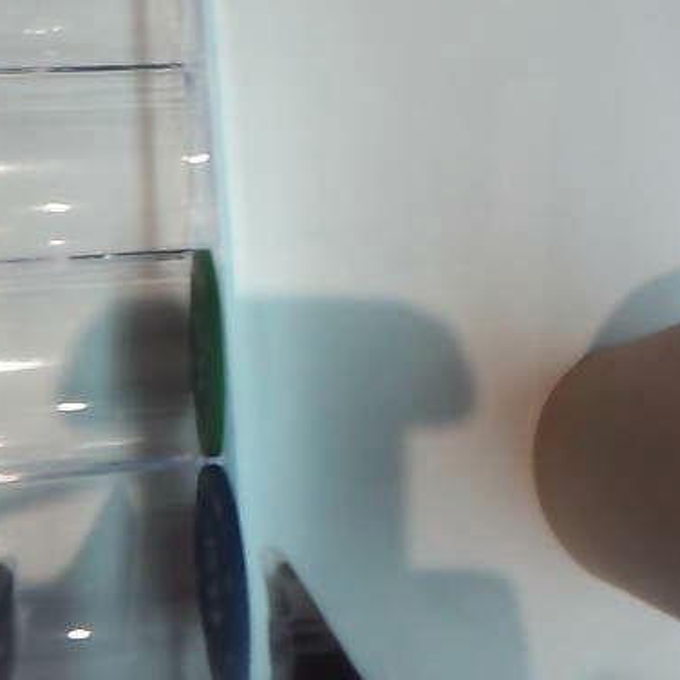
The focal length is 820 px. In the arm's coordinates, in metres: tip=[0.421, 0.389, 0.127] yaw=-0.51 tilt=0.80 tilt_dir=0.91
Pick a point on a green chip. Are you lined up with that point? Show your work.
Green chip: pixel (207, 351)
Spot straight below the gripper: (123, 511)
Offset right in the picture ≈ 0.013 m
Offset up in the picture ≈ 0.029 m
Picture right, in the arm's axes = (cos(yaw), sin(yaw)) = (cos(-0.51), sin(-0.51)) = (0.873, -0.488)
Picture up, in the arm's axes = (-sin(yaw), cos(yaw)) = (0.488, 0.873)
Move = offset right · picture right + offset up · picture up = 0.013 · (0.873, -0.488) + 0.029 · (0.488, 0.873) = (0.026, 0.019) m
Goal = tip + move = (0.421, 0.389) + (0.026, 0.019) = (0.447, 0.408) m
Length of the move = √(0.026² + 0.019²) = 0.032 m
Lined up (within 0.02 m)? 0.032 ≥ 0.02, so no
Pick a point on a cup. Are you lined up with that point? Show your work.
Cup: pixel (671, 483)
Spot straight below the gripper: (123, 511)
Offset right in the picture ≈ 0.079 m
Offset up in the picture ≈ 0.009 m
Picture right, in the arm's axes = (cos(yaw), sin(yaw)) = (cos(-0.51), sin(-0.51)) = (0.873, -0.488)
Picture up, in the arm's axes = (-sin(yaw), cos(yaw)) = (0.488, 0.873)
Move = offset right · picture right + offset up · picture up = 0.079 · (0.873, -0.488) + 0.009 · (0.488, 0.873) = (0.073, -0.031) m
Goal = tip + move = (0.421, 0.389) + (0.073, -0.031) = (0.494, 0.358) m
Length of the move = √(0.073² + (-0.031)²) = 0.079 m
Lined up (within 0.02 m)? 0.079 ≥ 0.02, so no
